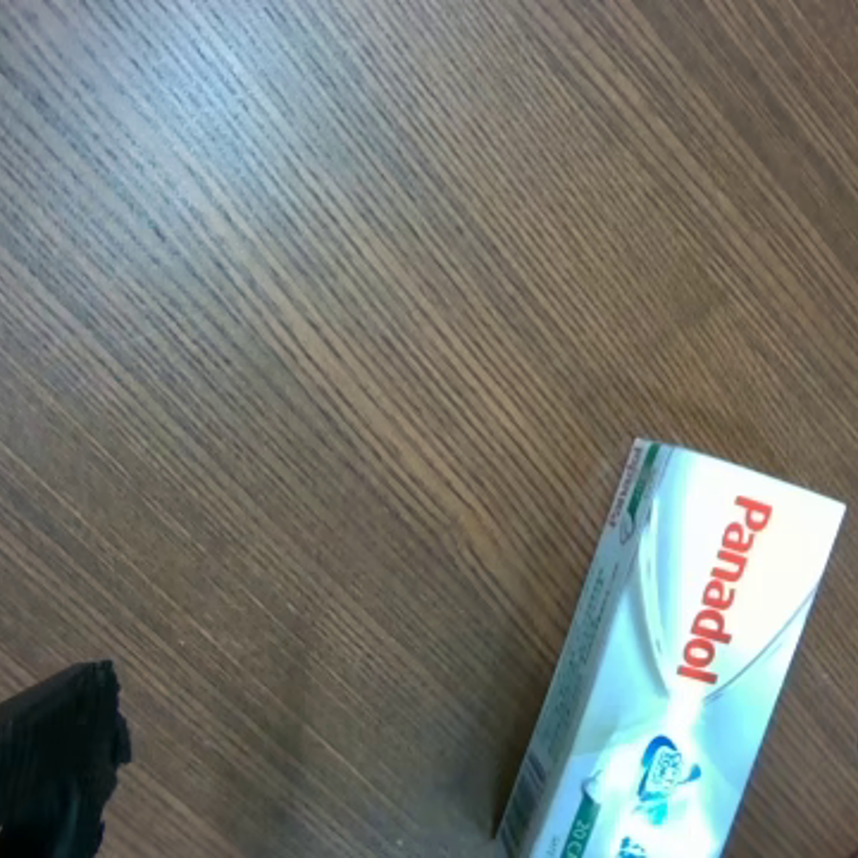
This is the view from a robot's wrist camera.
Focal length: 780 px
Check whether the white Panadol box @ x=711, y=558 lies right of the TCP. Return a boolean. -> True
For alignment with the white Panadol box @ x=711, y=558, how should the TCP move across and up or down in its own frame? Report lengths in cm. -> 5.3cm right, 3.9cm down
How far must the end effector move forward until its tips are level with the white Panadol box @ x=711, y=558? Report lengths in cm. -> Around 8.6cm
